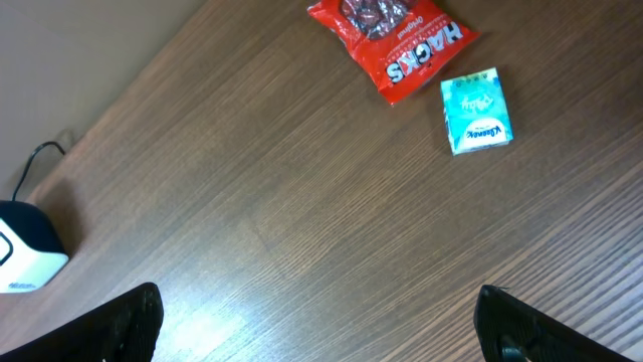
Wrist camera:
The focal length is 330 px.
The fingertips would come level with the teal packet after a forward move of 241 mm.
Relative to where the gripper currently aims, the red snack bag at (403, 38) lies 88 mm to the right and 65 mm up.
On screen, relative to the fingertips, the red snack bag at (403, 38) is higher.
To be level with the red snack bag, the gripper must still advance 305 mm.
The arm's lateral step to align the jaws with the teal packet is 151 mm to the right.
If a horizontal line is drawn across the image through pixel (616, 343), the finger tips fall above it.
